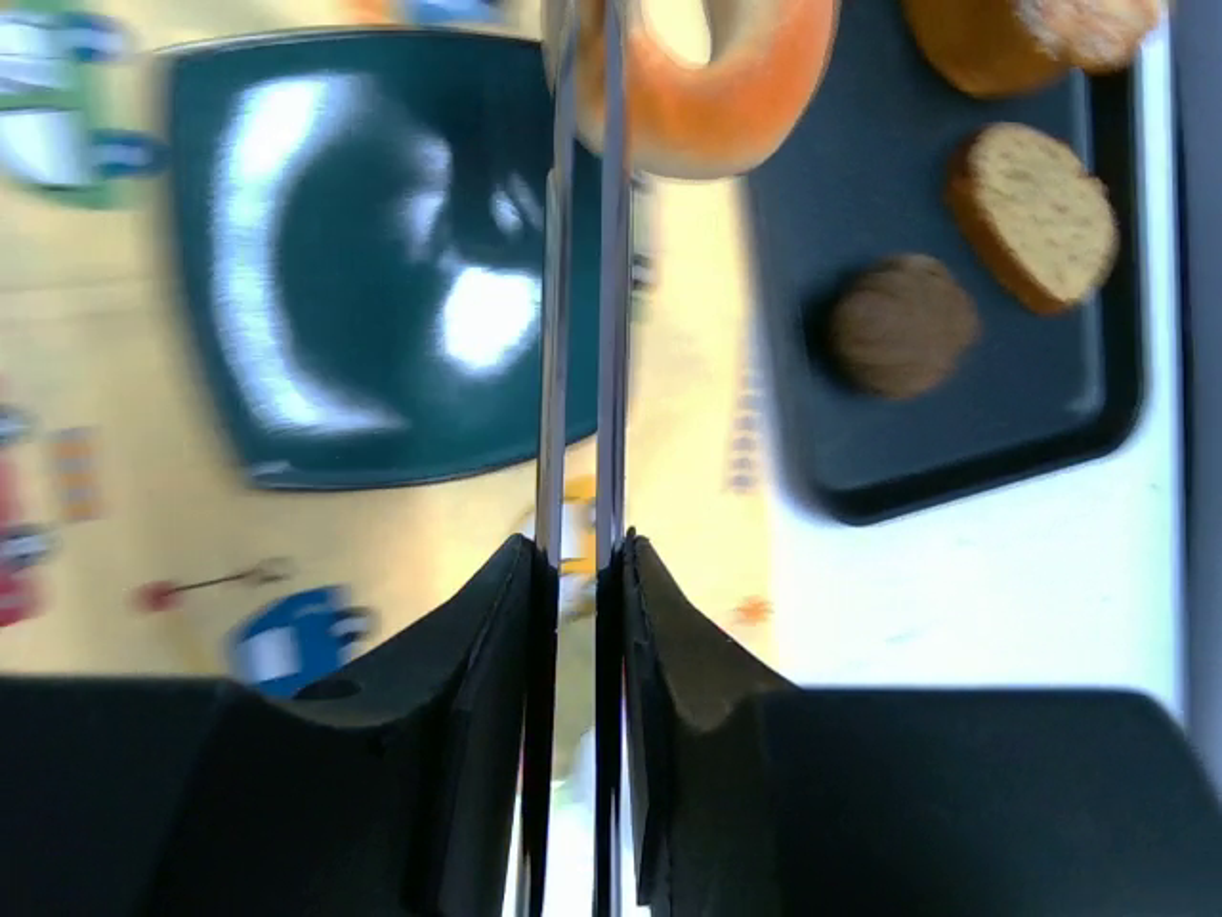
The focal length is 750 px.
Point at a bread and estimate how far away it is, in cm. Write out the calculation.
Location: (1037, 218)
Endpoints: (983, 259), (1086, 167)
Span in the image = sqrt((1086 - 983)^2 + (259 - 167)^2) = 138 px
Physical span: about 7.4 cm
Distance = focal length * physical span / span in the image = 750 * 7.4 / 138 = 40.2 cm
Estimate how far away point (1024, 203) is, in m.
0.400
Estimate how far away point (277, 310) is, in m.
0.305
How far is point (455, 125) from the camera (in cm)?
31.4
